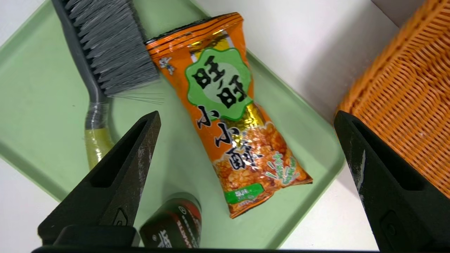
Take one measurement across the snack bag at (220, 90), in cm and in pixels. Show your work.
Physical size ≈ 20.2 cm
Opposite edges: (190, 24), (270, 197)
Size in pixels = √((270 − 190)² + (197 − 24)²) = 191 px
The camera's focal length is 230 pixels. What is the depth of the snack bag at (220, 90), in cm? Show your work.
Depth = focal length × physical size / size in pixels = 230 × 20.2 / 191 = 24.3 cm
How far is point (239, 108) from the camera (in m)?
0.223
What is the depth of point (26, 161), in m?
0.252
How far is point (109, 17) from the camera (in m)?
0.220
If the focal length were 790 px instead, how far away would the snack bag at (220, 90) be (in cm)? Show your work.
Depth = focal length × physical size / size in pixels = 790 × 20.2 / 191 = 83.5 cm
